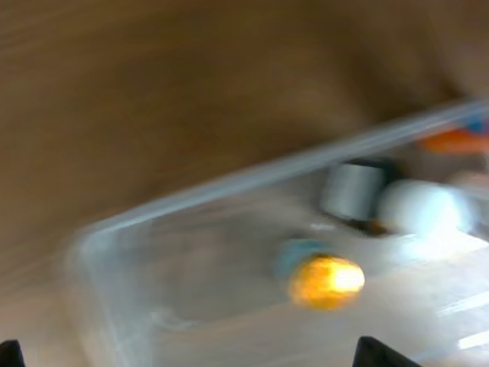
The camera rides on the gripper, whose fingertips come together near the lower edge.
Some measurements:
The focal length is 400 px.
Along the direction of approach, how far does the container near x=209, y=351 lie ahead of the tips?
18 centimetres
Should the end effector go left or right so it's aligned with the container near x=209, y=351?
right
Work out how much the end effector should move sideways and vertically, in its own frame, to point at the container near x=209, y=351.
right by 1 centimetre, down by 17 centimetres
